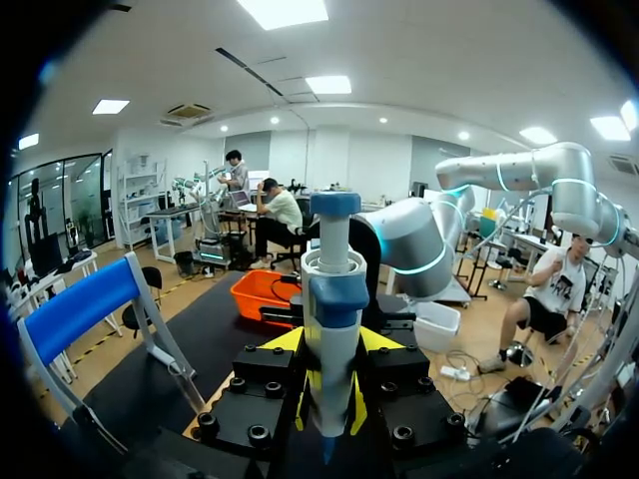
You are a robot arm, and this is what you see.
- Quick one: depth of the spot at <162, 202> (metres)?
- Approximately 3.761 metres.
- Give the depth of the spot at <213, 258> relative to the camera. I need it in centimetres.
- I'd say 247.8 centimetres.
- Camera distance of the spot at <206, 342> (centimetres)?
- The camera is 42.9 centimetres from the spot at <206, 342>.
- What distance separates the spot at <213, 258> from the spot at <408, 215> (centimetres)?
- approx 273.6 centimetres
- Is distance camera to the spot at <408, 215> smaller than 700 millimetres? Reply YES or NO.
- YES
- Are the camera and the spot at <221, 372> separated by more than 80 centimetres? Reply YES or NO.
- NO
